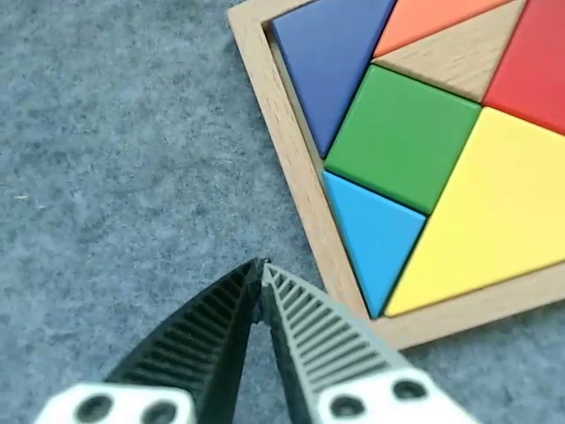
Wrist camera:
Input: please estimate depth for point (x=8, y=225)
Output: 149 millimeters
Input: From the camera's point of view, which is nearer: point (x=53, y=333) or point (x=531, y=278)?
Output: Point (x=531, y=278)
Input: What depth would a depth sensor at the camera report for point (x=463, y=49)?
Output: 116 millimeters
